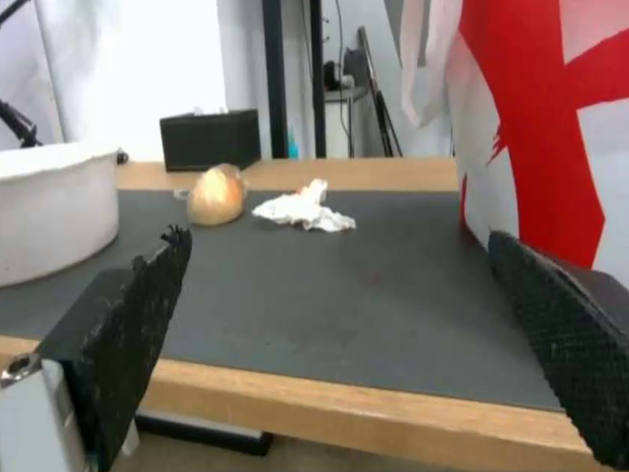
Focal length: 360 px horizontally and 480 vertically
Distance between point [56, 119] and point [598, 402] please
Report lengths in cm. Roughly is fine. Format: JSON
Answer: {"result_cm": 129}
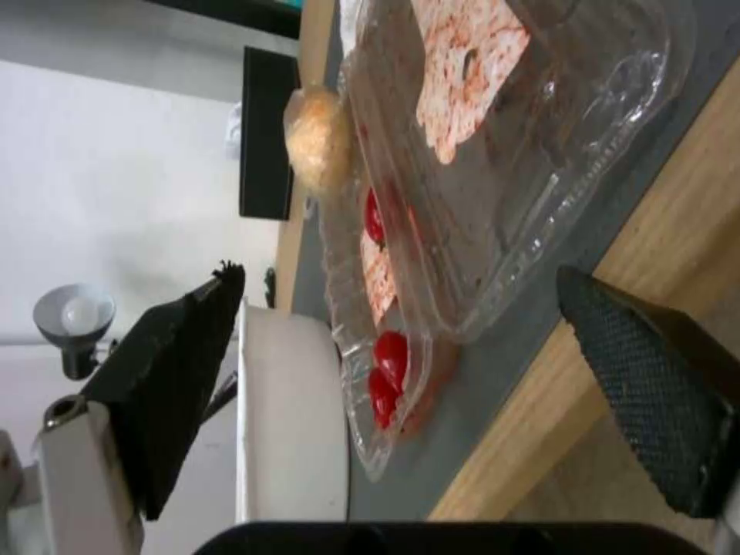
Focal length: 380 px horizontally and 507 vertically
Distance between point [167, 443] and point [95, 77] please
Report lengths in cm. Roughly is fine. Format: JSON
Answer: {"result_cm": 77}
